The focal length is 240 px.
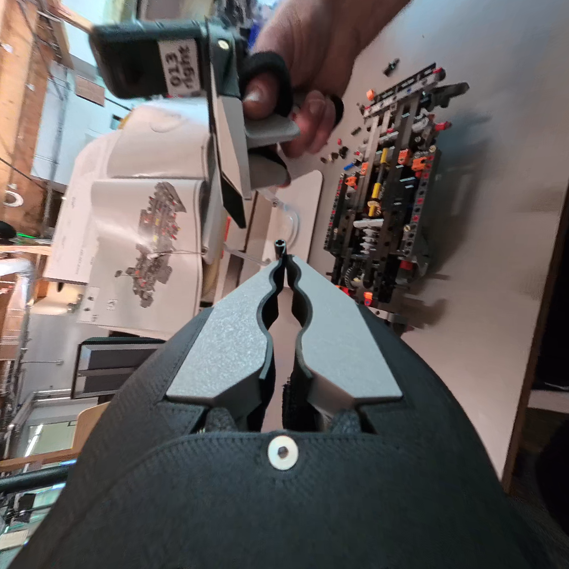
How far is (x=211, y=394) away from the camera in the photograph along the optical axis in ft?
0.209

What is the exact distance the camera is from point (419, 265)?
23.9 cm

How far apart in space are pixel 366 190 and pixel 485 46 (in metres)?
0.183

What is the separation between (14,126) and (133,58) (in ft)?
24.479

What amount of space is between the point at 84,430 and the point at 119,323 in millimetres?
1972

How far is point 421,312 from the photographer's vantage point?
26.4 centimetres

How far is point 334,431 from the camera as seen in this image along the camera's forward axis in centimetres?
5.6

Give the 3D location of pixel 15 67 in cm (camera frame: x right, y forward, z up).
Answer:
(-507.5, 458.7, 409.8)

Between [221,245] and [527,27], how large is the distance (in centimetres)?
40.4

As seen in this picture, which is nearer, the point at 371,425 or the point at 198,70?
the point at 371,425

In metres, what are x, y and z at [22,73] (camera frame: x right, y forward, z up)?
(-5.007, 4.639, 4.041)

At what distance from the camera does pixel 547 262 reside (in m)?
0.191

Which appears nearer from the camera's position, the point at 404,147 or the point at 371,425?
the point at 371,425

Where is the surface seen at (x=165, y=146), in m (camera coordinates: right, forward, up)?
(-0.185, 0.377, 0.215)

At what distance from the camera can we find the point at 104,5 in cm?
463.8

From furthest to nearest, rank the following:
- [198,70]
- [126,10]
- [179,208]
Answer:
[126,10], [179,208], [198,70]

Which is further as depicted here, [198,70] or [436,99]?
[436,99]

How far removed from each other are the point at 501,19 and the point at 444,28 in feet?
0.232

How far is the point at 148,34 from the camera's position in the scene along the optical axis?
0.605 ft

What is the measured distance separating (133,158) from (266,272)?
413 mm

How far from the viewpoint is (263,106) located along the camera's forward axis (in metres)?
0.165

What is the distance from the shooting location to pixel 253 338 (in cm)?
8.1

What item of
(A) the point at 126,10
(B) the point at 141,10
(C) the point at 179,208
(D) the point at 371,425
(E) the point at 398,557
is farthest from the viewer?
(A) the point at 126,10
